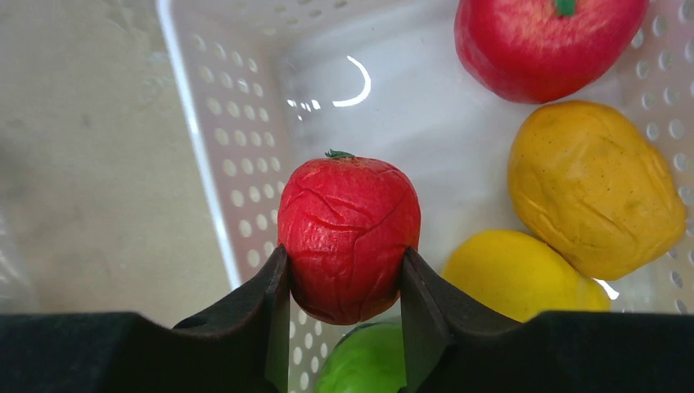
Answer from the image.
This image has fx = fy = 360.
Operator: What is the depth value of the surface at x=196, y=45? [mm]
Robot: Roughly 161 millimeters.
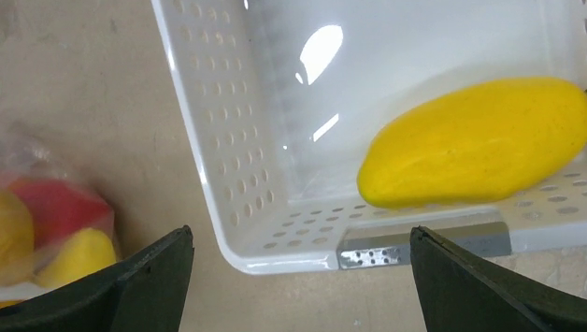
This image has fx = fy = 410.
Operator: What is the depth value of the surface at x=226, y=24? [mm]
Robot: Roughly 259 millimeters.
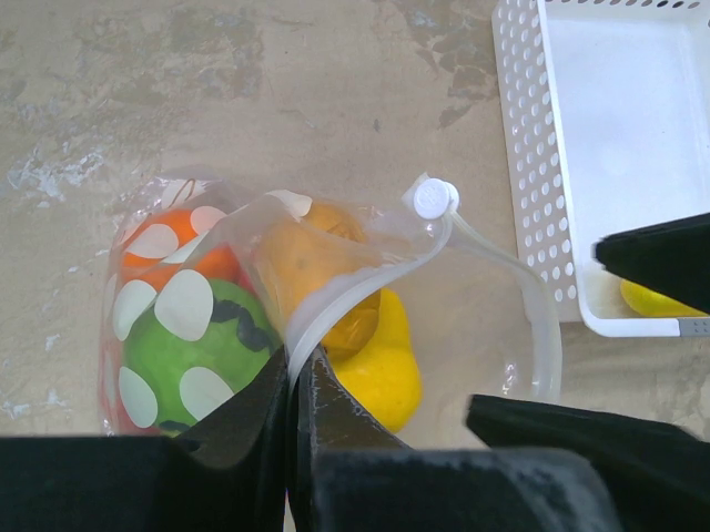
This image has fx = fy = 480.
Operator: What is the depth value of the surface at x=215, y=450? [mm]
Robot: Roughly 67 millimeters.
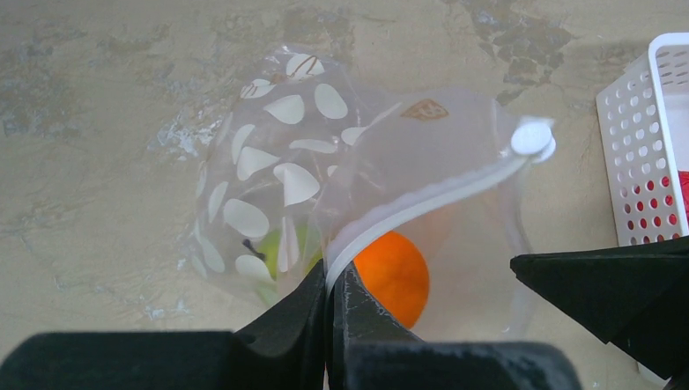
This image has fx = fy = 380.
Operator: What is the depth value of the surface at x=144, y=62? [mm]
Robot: Roughly 383 millimeters.
